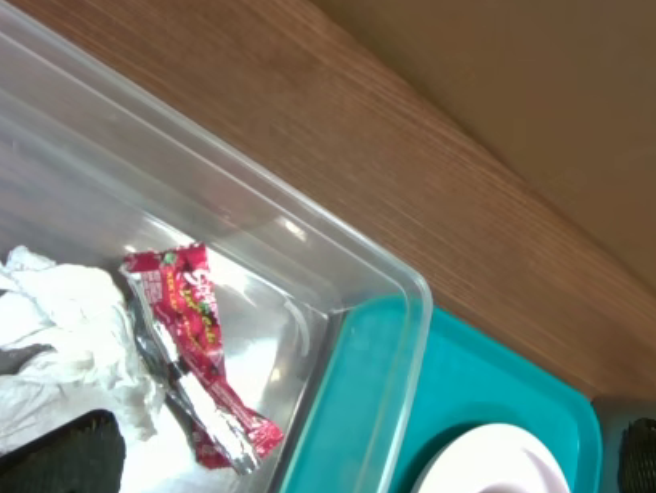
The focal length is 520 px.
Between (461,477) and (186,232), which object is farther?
(461,477)

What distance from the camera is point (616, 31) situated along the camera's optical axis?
353 millimetres

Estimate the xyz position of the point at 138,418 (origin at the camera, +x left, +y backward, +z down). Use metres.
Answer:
(0.101, -0.288, 0.093)

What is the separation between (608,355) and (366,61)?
1.286ft

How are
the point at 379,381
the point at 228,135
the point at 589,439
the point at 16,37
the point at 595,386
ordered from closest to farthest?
the point at 16,37
the point at 379,381
the point at 228,135
the point at 589,439
the point at 595,386

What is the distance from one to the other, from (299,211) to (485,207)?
268 millimetres

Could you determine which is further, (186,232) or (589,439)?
(589,439)

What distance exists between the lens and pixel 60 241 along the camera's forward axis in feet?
0.994

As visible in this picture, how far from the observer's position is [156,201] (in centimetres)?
32.4

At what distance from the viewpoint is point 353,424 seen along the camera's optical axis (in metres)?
0.302

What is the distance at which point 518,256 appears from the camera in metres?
0.497

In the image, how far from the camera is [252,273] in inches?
13.77

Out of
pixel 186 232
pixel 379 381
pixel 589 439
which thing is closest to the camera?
pixel 379 381

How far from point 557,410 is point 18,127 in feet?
1.552

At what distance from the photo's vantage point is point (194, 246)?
0.318m

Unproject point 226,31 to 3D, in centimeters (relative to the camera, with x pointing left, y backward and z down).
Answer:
(7.4, -39.6, -15.9)

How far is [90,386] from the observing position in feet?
0.919

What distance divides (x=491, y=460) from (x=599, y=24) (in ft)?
1.115

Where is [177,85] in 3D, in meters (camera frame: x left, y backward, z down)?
(0.103, -0.369, -0.110)

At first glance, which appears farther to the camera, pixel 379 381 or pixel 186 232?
pixel 186 232

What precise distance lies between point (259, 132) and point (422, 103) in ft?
0.558

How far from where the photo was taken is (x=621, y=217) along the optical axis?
512 millimetres

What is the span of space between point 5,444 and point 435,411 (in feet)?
0.916
